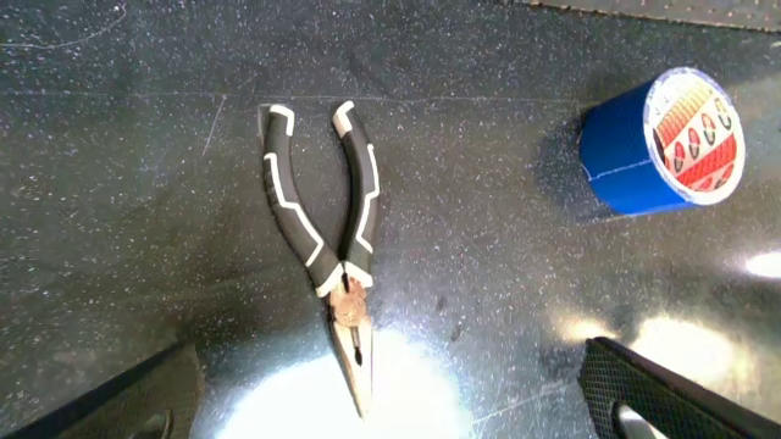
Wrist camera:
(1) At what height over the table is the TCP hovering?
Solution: The tips are 110 millimeters up.
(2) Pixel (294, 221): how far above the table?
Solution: It's 15 millimeters up.
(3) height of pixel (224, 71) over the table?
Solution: Its height is 0 millimeters.
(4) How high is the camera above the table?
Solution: It's 205 millimeters up.
